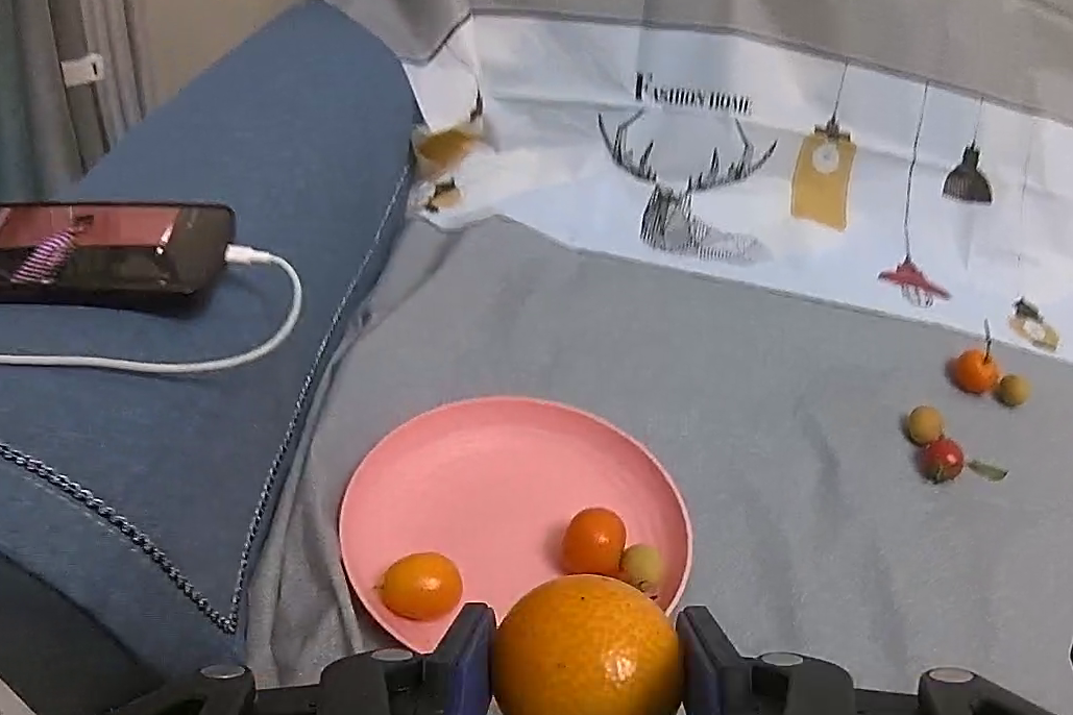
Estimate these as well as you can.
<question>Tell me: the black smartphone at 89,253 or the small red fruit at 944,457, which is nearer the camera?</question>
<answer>The black smartphone</answer>
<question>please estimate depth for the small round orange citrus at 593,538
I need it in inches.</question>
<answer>16.7 in</answer>
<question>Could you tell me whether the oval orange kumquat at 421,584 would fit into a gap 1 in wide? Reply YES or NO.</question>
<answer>NO</answer>
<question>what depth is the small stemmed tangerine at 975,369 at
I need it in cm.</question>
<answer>60.8 cm</answer>
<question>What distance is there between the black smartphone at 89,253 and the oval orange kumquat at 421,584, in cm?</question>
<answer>24.6 cm</answer>
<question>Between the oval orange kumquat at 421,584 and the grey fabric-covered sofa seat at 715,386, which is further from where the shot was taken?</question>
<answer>The grey fabric-covered sofa seat</answer>
